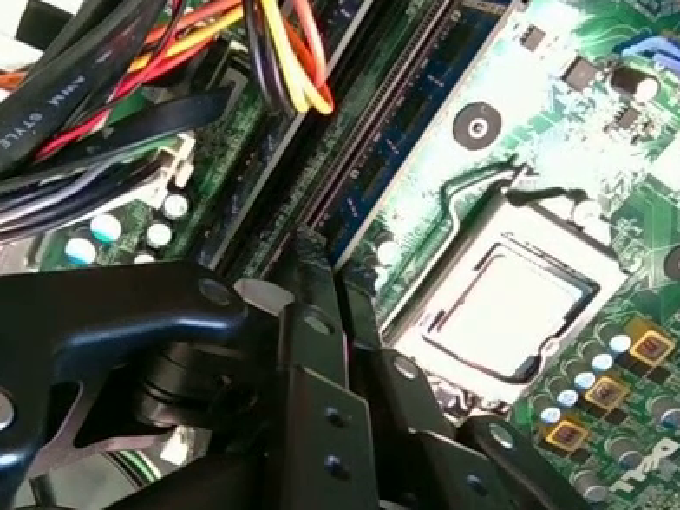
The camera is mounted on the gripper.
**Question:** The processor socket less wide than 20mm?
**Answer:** No.

